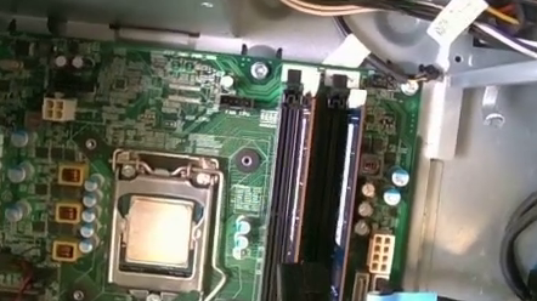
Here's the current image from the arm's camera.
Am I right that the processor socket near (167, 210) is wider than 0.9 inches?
Yes.
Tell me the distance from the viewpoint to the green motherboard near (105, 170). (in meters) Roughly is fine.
Roughly 0.23 meters from the viewpoint.
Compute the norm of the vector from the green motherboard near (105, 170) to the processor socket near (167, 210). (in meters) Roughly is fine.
Looks like 0.04 meters.
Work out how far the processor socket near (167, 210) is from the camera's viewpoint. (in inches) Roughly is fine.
Estimated at 9 inches.
